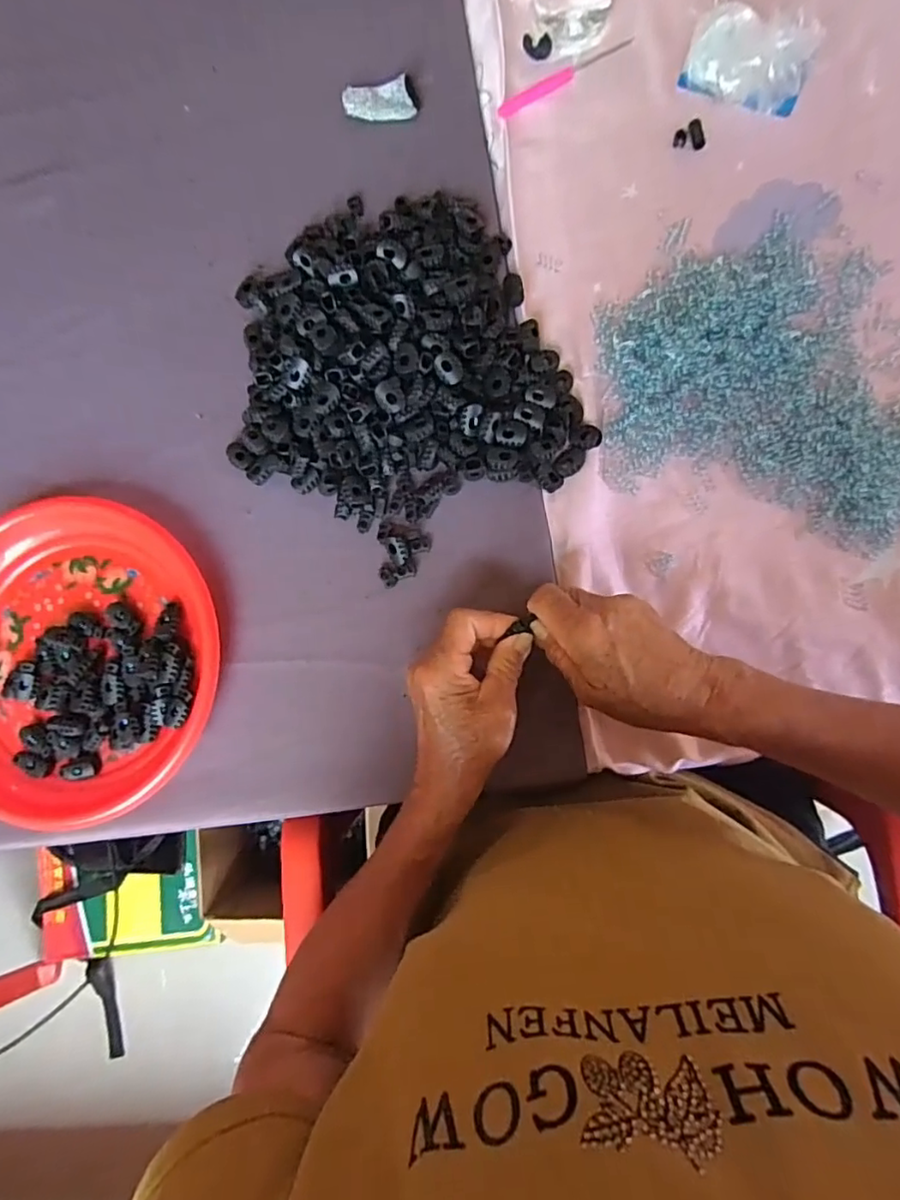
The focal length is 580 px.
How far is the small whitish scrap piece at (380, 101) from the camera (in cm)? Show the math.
Endpoints: (344, 111), (417, 94)
Physical span ≈ 5.7 cm
Span in pixels = √((417 − 344)² + (111 − 94)²) = 75 px
Distance from the camera = focal length × physical span ÷ span in pixels = 580 × 5.7 ÷ 75 = 44.1 cm
